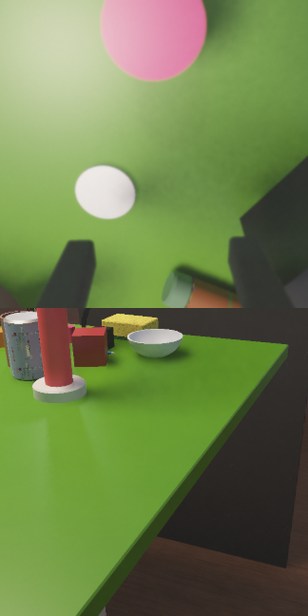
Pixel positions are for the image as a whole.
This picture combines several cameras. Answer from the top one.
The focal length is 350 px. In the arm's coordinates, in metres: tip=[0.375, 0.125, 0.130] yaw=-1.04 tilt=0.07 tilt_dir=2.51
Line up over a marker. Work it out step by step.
Marker: pixel (203, 300)
Where the gripper would land: (166, 196)
Offset right in the picture ≈ 0.014 m
Offset up in the picture ≈ -0.039 m
Picture right, in the arm's axes = (cos(yaw), sin(yaw)) = (cos(-1.04), sin(-1.04)) = (0.506, -0.862)
Picture up, in the arm's axes = (-sin(yaw), cos(yaw)) = (0.862, 0.506)
Move = offset right × picture right + offset up × picture up = 0.014 × (0.506, -0.862) + (-0.039) × (0.862, 0.506) = (-0.027, -0.032) m
Target = tip + move = (0.375, 0.125) + (-0.027, -0.032) = (0.348, 0.093) m
Length of the move = √((-0.027)² + (-0.032)²) = 0.042 m
Lined up before moving (within 0.02 m)? 0.042 ≥ 0.02, so no
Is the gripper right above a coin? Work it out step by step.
Coin: pixel (105, 191)
Where the gripper would land: (166, 196)
Offset right in the picture ≈ -0.023 m
Offset up in the picture ≈ 0.003 m
Picture right, in the arm's axes = (cos(yaw), sin(yaw)) = (cos(-1.04), sin(-1.04)) = (0.506, -0.862)
Picture up, in the arm's axes = (-sin(yaw), cos(yaw)) = (0.862, 0.506)
Move = offset right × picture right + offset up × picture up = -0.023 × (0.506, -0.862) + 0.003 × (0.862, 0.506) = (-0.009, 0.021) m
Target = tip + move = (0.375, 0.125) + (-0.009, 0.021) = (0.366, 0.146) m
Length of the move = √((-0.009)² + 0.021²) = 0.023 m
Lined up (within 0.02 m)? 0.023 ≥ 0.02, so no
